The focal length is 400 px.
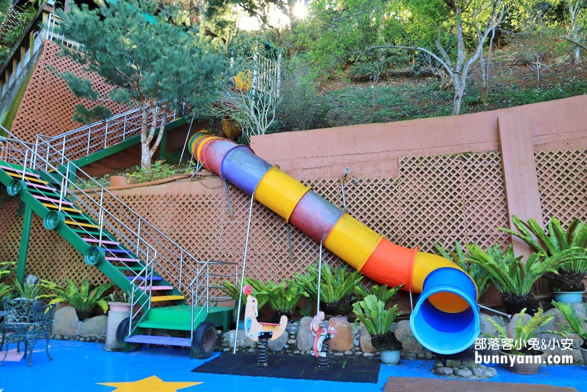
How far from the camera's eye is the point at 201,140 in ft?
29.5

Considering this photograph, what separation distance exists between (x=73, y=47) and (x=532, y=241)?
11061 millimetres

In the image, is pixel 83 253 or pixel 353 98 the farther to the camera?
pixel 353 98

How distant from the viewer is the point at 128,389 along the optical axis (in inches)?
181

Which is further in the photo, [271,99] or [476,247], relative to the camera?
[271,99]

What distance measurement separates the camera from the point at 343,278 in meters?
6.76

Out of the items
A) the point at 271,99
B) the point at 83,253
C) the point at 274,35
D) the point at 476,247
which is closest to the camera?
the point at 476,247

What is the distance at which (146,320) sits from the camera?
671cm

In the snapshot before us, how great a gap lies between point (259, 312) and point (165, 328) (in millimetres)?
1630

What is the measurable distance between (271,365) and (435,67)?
16.6 m

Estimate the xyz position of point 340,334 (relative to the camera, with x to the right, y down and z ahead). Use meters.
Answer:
(0.73, 2.16, 6.26)

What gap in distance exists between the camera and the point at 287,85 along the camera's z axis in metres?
12.2

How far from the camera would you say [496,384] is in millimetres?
4504

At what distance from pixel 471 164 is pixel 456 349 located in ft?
11.8

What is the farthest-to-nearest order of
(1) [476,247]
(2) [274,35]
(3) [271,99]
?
1. (2) [274,35]
2. (3) [271,99]
3. (1) [476,247]

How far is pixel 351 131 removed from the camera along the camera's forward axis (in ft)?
26.5

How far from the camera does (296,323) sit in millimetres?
6730

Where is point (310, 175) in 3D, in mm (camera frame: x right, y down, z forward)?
(354, -419, 8172)

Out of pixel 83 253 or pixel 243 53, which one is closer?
pixel 83 253

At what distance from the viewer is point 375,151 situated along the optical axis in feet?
25.8

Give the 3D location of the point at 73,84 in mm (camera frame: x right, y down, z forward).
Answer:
(-5425, -2731, 9852)

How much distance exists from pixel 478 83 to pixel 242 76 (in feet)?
30.4

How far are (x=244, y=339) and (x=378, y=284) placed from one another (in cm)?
252
